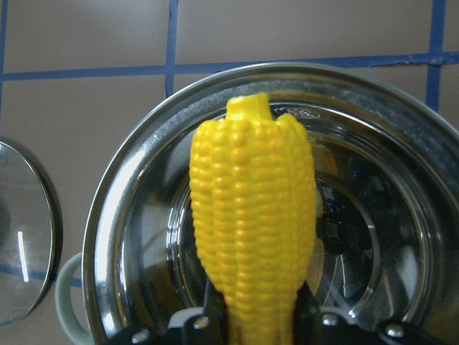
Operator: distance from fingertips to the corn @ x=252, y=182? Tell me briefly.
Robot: About 2.7 in straight-line.
